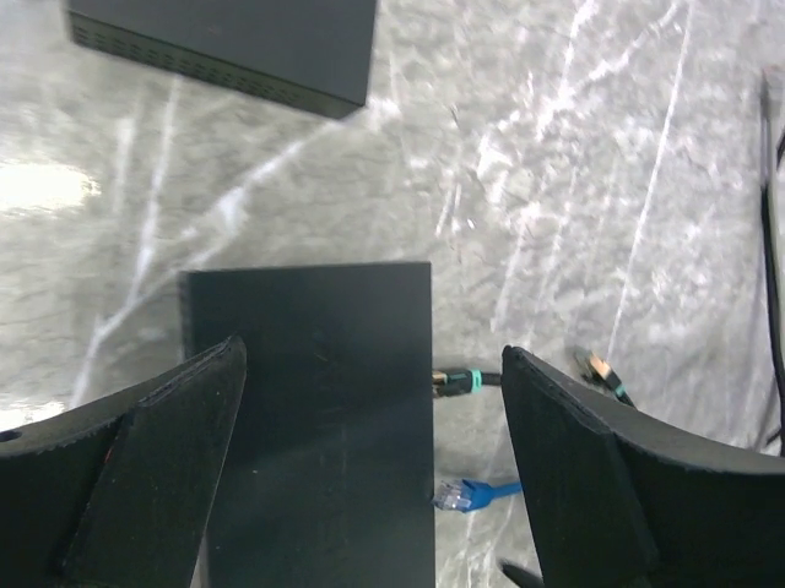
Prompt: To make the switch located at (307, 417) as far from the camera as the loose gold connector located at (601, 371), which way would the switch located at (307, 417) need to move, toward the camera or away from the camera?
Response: Away from the camera.

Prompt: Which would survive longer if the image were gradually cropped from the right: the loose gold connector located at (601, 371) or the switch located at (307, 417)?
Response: The switch.

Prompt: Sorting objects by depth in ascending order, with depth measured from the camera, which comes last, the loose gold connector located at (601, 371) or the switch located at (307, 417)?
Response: The loose gold connector.

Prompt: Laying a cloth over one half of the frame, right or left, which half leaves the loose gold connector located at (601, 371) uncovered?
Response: Left.

